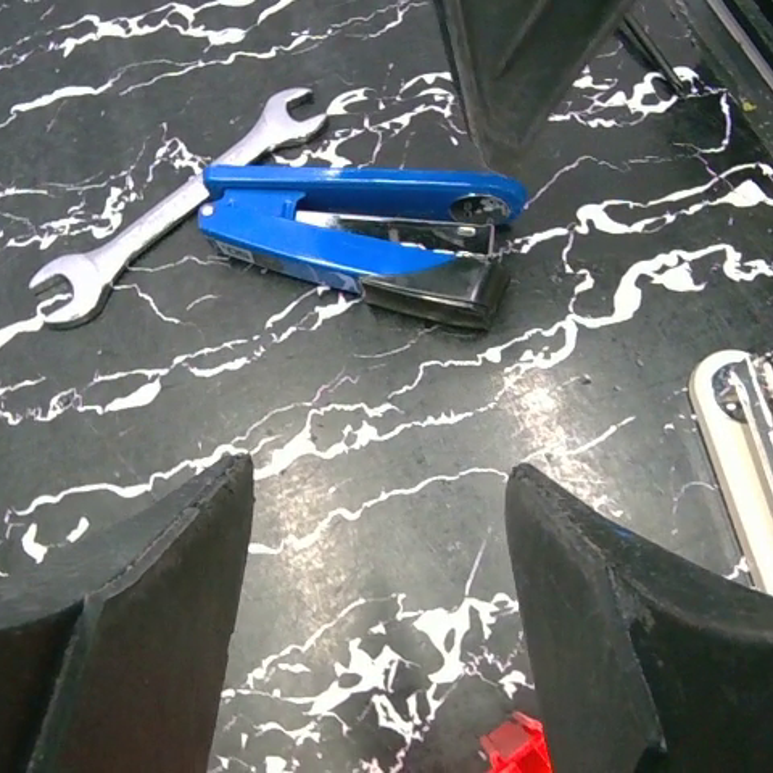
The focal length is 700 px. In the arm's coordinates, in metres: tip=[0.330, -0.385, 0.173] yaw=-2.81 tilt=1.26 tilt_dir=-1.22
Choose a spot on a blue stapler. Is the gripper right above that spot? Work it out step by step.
Blue stapler: at (372, 232)
Where the gripper would land: (401, 572)
Error right in the picture ~ -0.011 m
Error up in the picture ~ 0.160 m
Picture right, in the arm's axes = (cos(yaw), sin(yaw)) = (cos(-2.81), sin(-2.81)) = (-0.946, -0.326)
Picture up, in the arm's axes = (-sin(yaw), cos(yaw)) = (0.326, -0.946)
Move = error right * picture right + error up * picture up = -0.011 * (-0.946, -0.326) + 0.160 * (0.326, -0.946) = (0.063, -0.148) m
Goal = tip + move = (0.330, -0.385) + (0.063, -0.148) = (0.393, -0.533) m
Distance to move = sqrt(0.063**2 + (-0.148)**2) = 0.161 m
Lined up (within 0.02 m)? 0.161 >= 0.02, so no
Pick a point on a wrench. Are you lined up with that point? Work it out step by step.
Wrench: at (89, 269)
Where the gripper would land: (401, 572)
Error right in the picture ~ -0.154 m
Error up in the picture ~ 0.147 m
Picture right, in the arm's axes = (cos(yaw), sin(yaw)) = (cos(-2.81), sin(-2.81)) = (-0.946, -0.326)
Picture up, in the arm's axes = (-sin(yaw), cos(yaw)) = (0.326, -0.946)
Move = error right * picture right + error up * picture up = -0.154 * (-0.946, -0.326) + 0.147 * (0.326, -0.946) = (0.194, -0.089) m
Goal = tip + move = (0.330, -0.385) + (0.194, -0.089) = (0.524, -0.474) m
Distance to move = sqrt(0.194**2 + (-0.089)**2) = 0.213 m
Lined up (within 0.02 m)? 0.213 >= 0.02, so no
